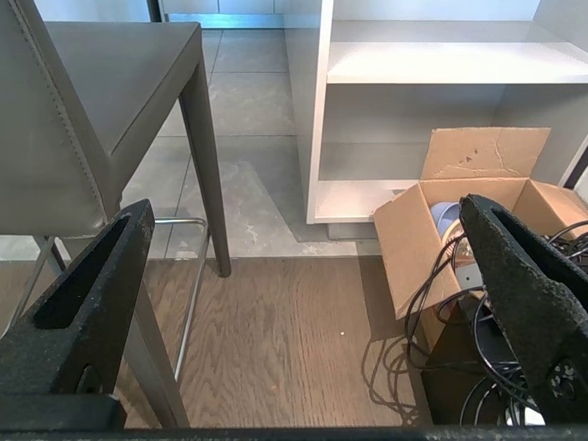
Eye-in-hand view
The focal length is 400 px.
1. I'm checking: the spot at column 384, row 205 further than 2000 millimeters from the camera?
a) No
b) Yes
a
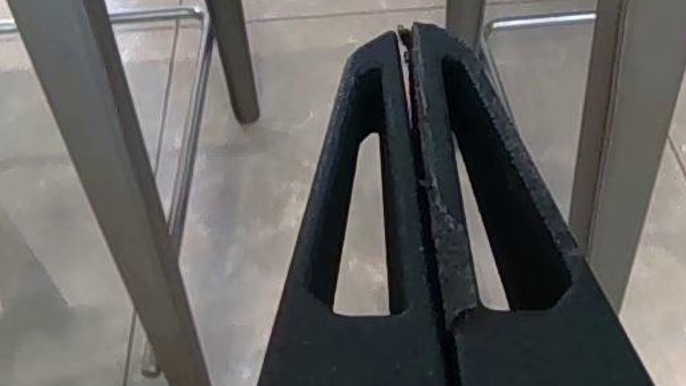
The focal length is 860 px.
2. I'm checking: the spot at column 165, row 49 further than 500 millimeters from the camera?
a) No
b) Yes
b
